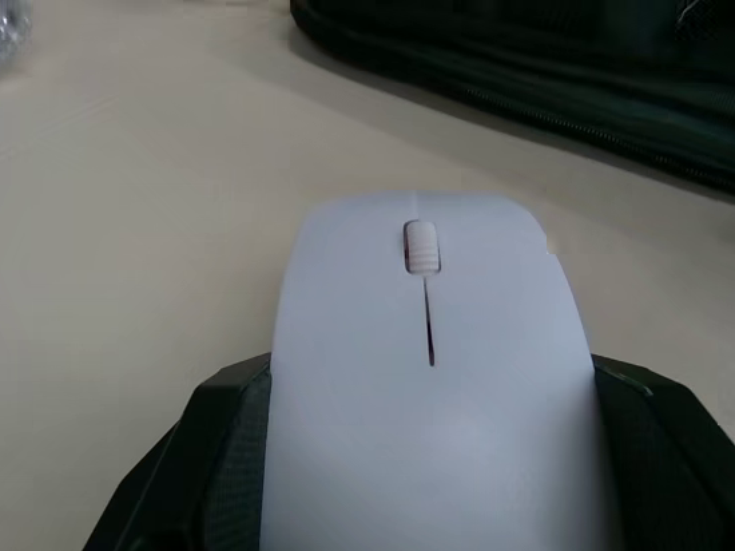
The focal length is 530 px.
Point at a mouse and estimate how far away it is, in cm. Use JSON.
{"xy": [438, 502], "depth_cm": 7.4}
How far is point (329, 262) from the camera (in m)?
0.105
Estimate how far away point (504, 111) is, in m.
0.227
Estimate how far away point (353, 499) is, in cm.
7.5
